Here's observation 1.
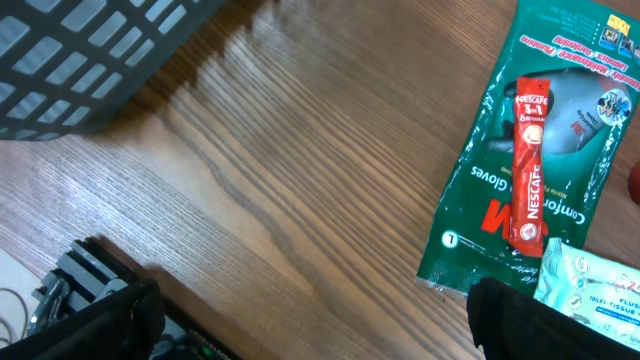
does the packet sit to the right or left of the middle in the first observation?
right
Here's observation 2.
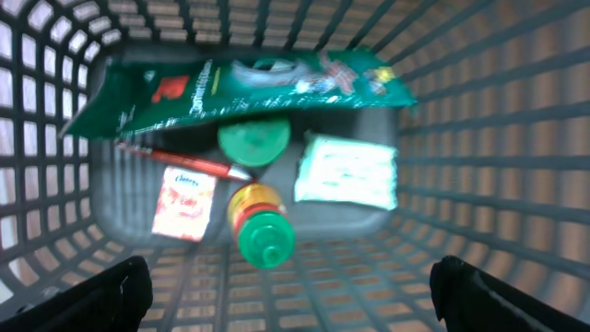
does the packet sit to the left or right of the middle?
left
